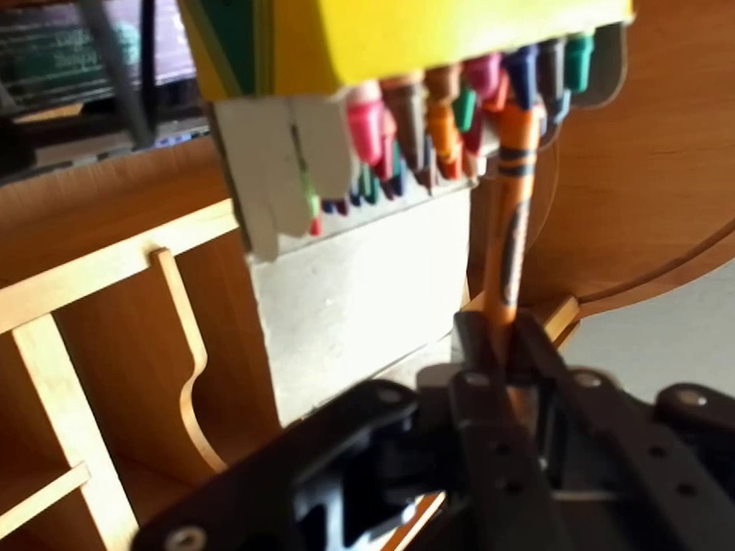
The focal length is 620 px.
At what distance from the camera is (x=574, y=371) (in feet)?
0.42

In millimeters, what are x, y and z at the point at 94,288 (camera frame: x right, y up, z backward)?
(-126, -6, -292)

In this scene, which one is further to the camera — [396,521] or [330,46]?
[396,521]

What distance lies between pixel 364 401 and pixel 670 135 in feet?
1.51

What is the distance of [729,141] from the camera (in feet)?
1.53

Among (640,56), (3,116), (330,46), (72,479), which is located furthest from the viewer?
(640,56)

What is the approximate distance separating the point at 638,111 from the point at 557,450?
1.450 ft

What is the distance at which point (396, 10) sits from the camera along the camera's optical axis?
0.09 m

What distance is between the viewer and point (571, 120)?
530 mm

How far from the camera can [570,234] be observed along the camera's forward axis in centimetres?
57.4

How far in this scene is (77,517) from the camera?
12.26 inches

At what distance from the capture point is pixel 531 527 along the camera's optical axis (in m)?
0.08

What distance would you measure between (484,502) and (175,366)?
291 mm

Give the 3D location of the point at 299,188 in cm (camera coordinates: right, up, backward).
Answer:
(-1.3, 1.6, -11.8)

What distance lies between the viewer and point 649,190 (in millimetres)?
515

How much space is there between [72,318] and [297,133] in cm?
33.3

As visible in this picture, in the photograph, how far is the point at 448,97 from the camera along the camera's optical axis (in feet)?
0.35

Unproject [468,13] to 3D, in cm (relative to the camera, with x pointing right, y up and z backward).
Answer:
(1.6, 4.2, -10.0)

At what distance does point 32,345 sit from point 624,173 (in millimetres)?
453

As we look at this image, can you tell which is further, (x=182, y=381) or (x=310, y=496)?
(x=182, y=381)

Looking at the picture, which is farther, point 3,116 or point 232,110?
point 3,116

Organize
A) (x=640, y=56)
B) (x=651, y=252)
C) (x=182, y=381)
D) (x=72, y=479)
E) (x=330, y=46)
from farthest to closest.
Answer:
(x=651, y=252) > (x=640, y=56) > (x=182, y=381) > (x=72, y=479) > (x=330, y=46)
